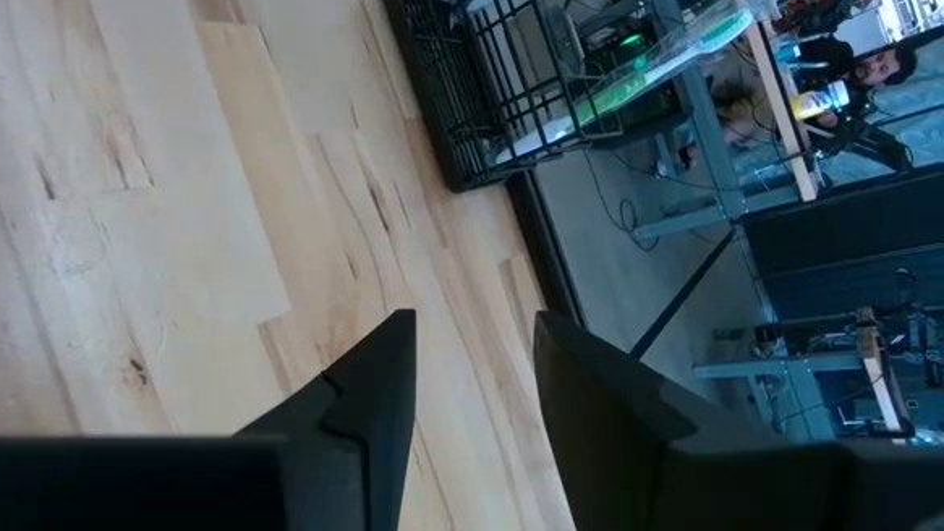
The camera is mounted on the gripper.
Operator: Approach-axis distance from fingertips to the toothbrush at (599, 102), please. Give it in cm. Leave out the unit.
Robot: 25.9
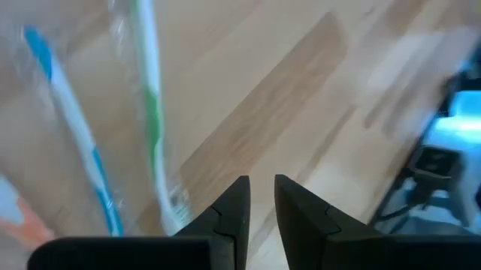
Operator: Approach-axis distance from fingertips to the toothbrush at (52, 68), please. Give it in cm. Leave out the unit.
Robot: 2.8
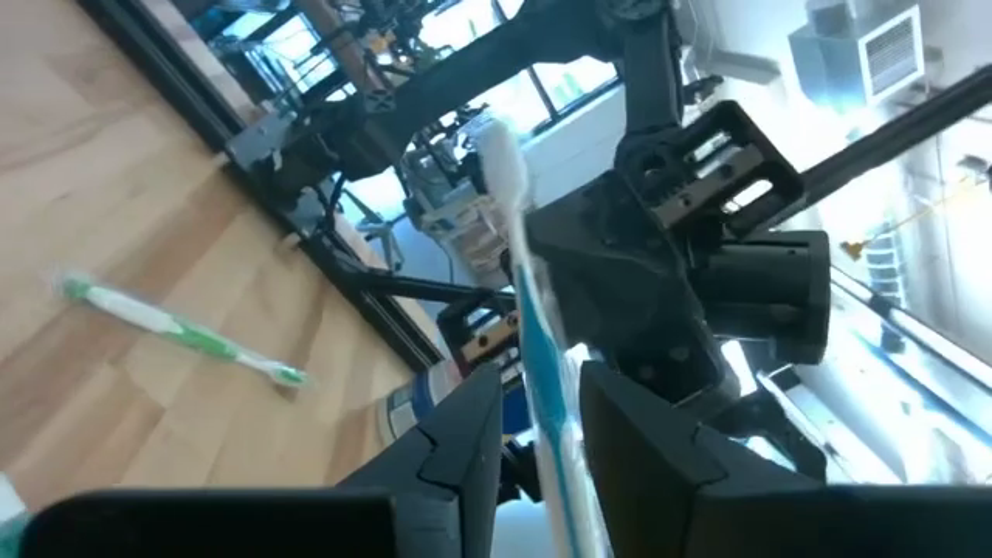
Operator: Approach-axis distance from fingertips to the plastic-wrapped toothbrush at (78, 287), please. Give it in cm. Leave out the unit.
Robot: 18.2
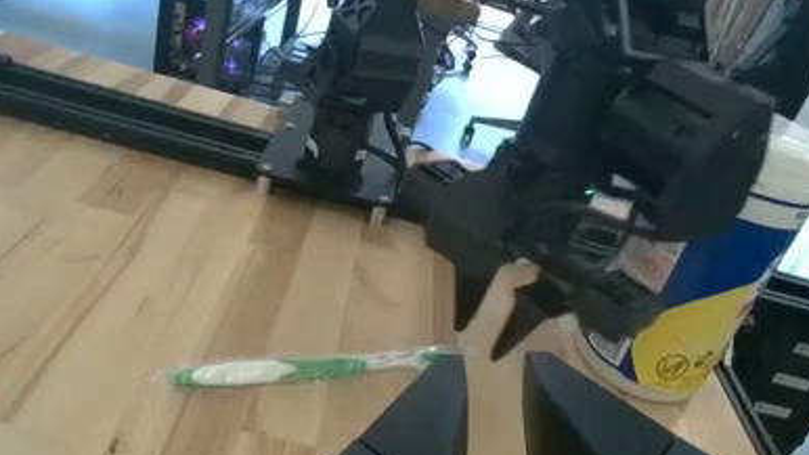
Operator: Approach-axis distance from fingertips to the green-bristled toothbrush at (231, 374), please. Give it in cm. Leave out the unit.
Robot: 26.3
